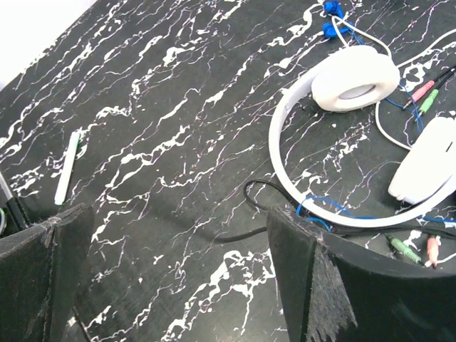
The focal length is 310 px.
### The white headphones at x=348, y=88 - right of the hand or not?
Yes

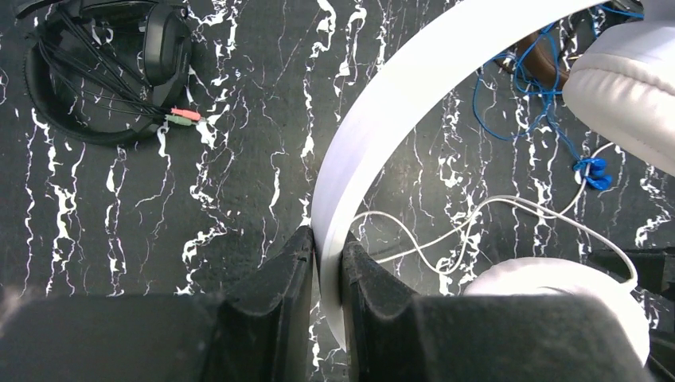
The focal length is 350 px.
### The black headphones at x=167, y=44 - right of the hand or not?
No

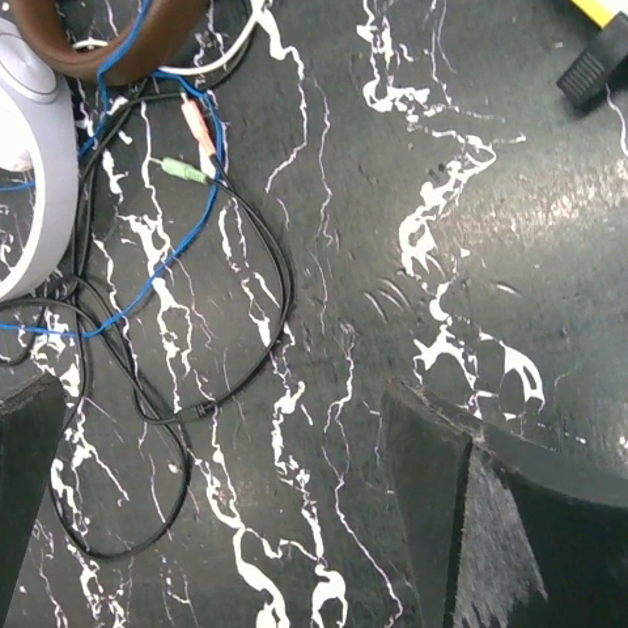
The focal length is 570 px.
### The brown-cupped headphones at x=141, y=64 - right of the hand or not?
No

